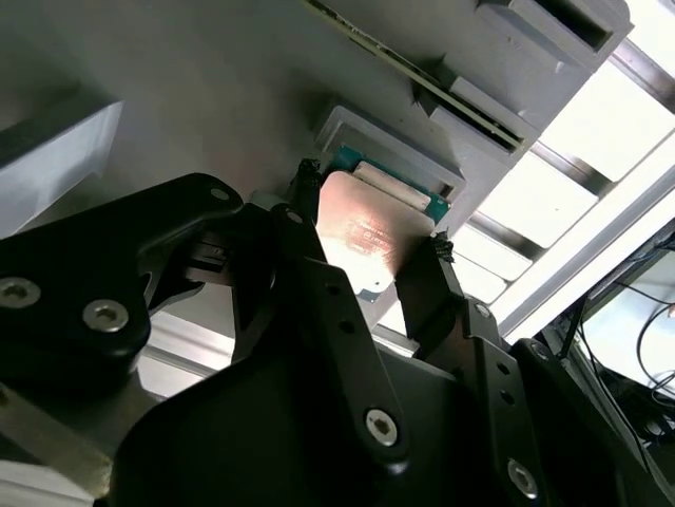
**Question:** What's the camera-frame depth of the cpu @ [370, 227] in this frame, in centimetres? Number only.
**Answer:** 14.5

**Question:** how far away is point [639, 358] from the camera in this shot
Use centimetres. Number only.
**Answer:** 126.1

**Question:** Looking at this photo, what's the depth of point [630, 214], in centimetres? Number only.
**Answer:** 18.6

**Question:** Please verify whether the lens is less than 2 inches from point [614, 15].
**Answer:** No.

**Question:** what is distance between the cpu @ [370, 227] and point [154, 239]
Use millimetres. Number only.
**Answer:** 78

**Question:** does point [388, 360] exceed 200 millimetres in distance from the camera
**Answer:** No.

